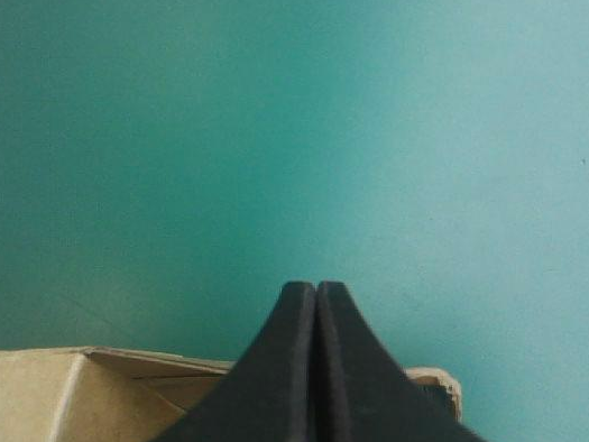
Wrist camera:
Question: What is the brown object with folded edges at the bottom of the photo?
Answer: A cardboard box

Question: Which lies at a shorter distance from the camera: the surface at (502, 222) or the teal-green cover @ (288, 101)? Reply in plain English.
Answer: From the camera's viewpoint, the closer of the surface at (502, 222) and the teal-green cover @ (288, 101) is the surface at (502, 222).

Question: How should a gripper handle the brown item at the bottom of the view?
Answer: Grip gently to avoid crushing it

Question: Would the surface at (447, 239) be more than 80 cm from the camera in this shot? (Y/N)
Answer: N

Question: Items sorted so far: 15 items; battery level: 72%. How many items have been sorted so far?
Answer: 15 items

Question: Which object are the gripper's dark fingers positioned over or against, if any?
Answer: An open cardboard box

